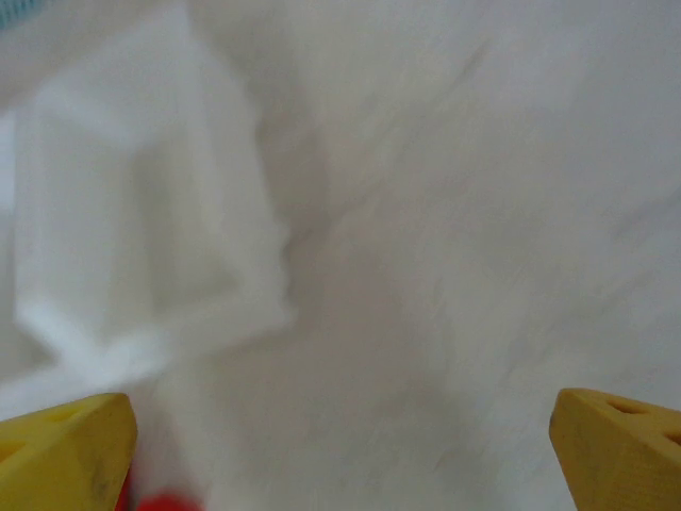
Q1. Tell me how far into the scene the spot at (634, 442) sits, measured from the camera. In inches, please. Round it. Just the number.
A1. 3

Q2. What's the camera depth reading for the spot at (56, 104)? In inches, please. Round it. Just the number.
A2. 10

Q3. does the spot at (607, 336) exceed 10in in distance from the camera
Answer yes or no.
A3. no

Q4. What's the camera depth reading for the spot at (165, 168)? In inches, please. Round it. Just the number.
A4. 12

